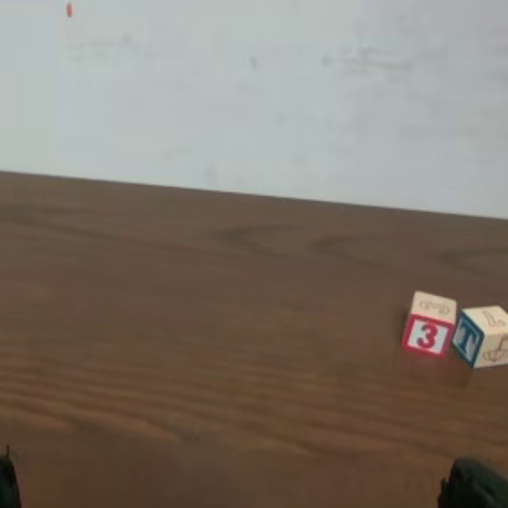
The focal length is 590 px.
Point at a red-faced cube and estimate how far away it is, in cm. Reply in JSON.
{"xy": [429, 325], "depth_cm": 39.0}
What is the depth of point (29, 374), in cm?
36.1
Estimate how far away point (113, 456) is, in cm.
31.0
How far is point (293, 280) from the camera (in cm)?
47.5
